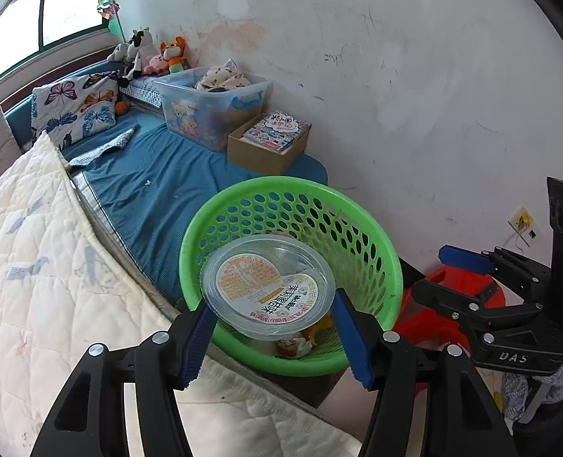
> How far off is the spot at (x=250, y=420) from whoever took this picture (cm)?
Estimated at 12.0 cm.
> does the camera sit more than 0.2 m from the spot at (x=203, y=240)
yes
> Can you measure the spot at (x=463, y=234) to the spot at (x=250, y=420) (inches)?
It comes to 36.4 in.
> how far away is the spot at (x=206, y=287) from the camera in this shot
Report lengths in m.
Close to 0.111 m.
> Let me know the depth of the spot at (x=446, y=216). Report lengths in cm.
That's 70.3 cm.
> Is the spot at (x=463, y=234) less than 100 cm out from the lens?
yes
